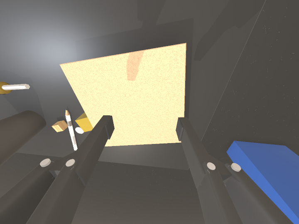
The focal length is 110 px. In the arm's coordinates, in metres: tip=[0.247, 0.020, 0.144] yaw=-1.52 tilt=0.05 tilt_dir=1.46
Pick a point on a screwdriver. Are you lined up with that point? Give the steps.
Screwdriver: pixel (8, 88)
Where the gripper would land: (148, 101)
Gap right in the picture ≈ -0.255 m
Gap up in the picture ≈ 0.004 m
Picture right, in the arm's axes = (cos(yaw), sin(yaw)) = (cos(-1.52), sin(-1.52)) = (0.051, -0.999)
Picture up, in the arm's axes = (-sin(yaw), cos(yaw)) = (0.999, 0.051)
Move = gap right * picture right + gap up * picture up = -0.255 * (0.051, -0.999) + 0.004 * (0.999, 0.051) = (-0.009, 0.255) m
New position = tip + move = (0.247, 0.020) + (-0.009, 0.255) = (0.238, 0.275) m
Length of the move = sqrt((-0.009)^2 + 0.255^2) = 0.255 m
Lined up (within 0.02 m)? 0.255 >= 0.02, so no
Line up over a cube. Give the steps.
Cube: pixel (60, 126)
Where the gripper would land: (148, 101)
Gap right in the picture ≈ -0.194 m
Gap up in the picture ≈ -0.080 m
Picture right, in the arm's axes = (cos(yaw), sin(yaw)) = (cos(-1.52), sin(-1.52)) = (0.051, -0.999)
Picture up, in the arm's axes = (-sin(yaw), cos(yaw)) = (0.999, 0.051)
Move = gap right * picture right + gap up * picture up = -0.194 * (0.051, -0.999) + (-0.080) * (0.999, 0.051) = (-0.090, 0.190) m
New position = tip + move = (0.247, 0.020) + (-0.090, 0.190) = (0.157, 0.210) m
Length of the move = sqrt((-0.090)^2 + 0.190^2) = 0.210 m
Lined up before the move (within 0.02 m)? 0.210 >= 0.02, so no
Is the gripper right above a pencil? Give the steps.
Pencil: pixel (71, 130)
Where the gripper would land: (148, 101)
Gap right in the picture ≈ -0.181 m
Gap up in the picture ≈ -0.097 m
Picture right, in the arm's axes = (cos(yaw), sin(yaw)) = (cos(-1.52), sin(-1.52)) = (0.051, -0.999)
Picture up, in the arm's axes = (-sin(yaw), cos(yaw)) = (0.999, 0.051)
Move = gap right * picture right + gap up * picture up = -0.181 * (0.051, -0.999) + (-0.097) * (0.999, 0.051) = (-0.106, 0.176) m
New position = tip + move = (0.247, 0.020) + (-0.106, 0.176) = (0.141, 0.196) m
Length of the move = sqrt((-0.106)^2 + 0.176^2) = 0.205 m
Lined up (within 0.02 m)? 0.205 >= 0.02, so no
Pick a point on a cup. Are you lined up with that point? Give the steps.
Cup: pixel (18, 132)
Where the gripper would land: (148, 101)
Gap right in the picture ≈ -0.240 m
Gap up in the picture ≈ -0.068 m
Picture right, in the arm's axes = (cos(yaw), sin(yaw)) = (cos(-1.52), sin(-1.52)) = (0.051, -0.999)
Picture up, in the arm's axes = (-sin(yaw), cos(yaw)) = (0.999, 0.051)
Move = gap right * picture right + gap up * picture up = -0.240 * (0.051, -0.999) + (-0.068) * (0.999, 0.051) = (-0.080, 0.236) m
New position = tip + move = (0.247, 0.020) + (-0.080, 0.236) = (0.167, 0.256) m
Length of the move = sqrt((-0.080)^2 + 0.236^2) = 0.249 m
Lined up (within 0.02 m)? 0.249 >= 0.02, so no
